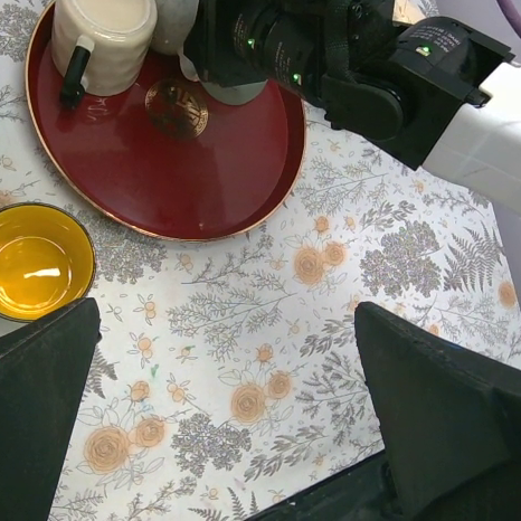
Q1. To approach the yellow cup located at [30, 258] from its side facing toward the gripper, should you come in from the right or left, in the camera's view? Format: JSON
A1. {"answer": "right"}

Q2. From the camera's view, which side of the yellow cup located at [30, 258], left or right, is farther from the gripper? Format: JSON
A2. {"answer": "left"}

